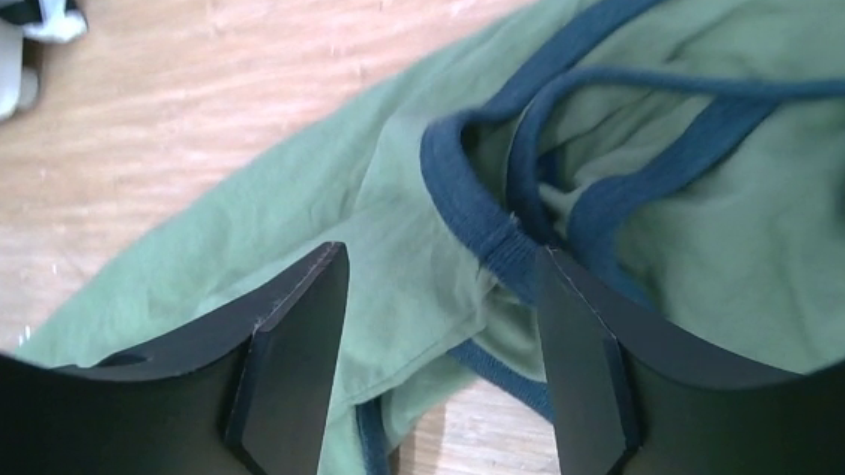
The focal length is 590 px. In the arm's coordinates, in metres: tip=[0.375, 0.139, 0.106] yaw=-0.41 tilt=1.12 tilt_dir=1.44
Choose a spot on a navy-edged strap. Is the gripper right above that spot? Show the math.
Navy-edged strap: pixel (470, 211)
Spot straight below the gripper: (504, 269)
Offset right in the picture ≈ -0.010 m
Offset up in the picture ≈ 0.018 m
Picture right, in the arm's axes = (cos(yaw), sin(yaw)) = (cos(-0.41), sin(-0.41)) = (0.917, -0.399)
Picture up, in the arm's axes = (-sin(yaw), cos(yaw)) = (0.399, 0.917)
Move = offset right × picture right + offset up × picture up = -0.010 × (0.917, -0.399) + 0.018 × (0.399, 0.917) = (-0.002, 0.020) m
Goal = tip + move = (0.375, 0.139) + (-0.002, 0.020) = (0.373, 0.159) m
Length of the move = √((-0.002)² + 0.020²) = 0.02010 m
Lined up (within 0.02 m)? 0.02010 ≥ 0.02, so no
